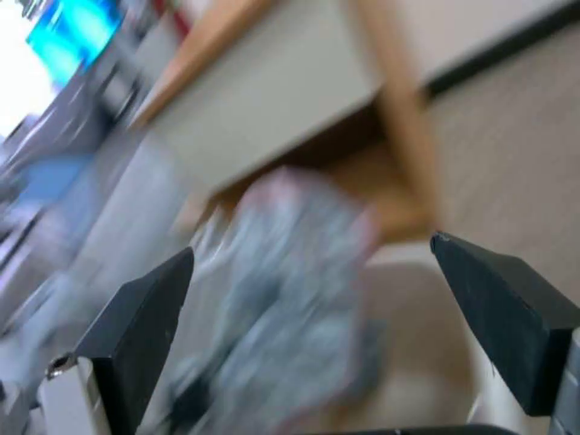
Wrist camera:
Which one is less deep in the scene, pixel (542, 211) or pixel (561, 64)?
Pixel (542, 211).
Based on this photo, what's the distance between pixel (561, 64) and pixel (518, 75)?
68 millimetres.
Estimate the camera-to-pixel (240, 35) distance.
398 millimetres.
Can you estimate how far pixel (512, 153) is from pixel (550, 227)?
143 millimetres.
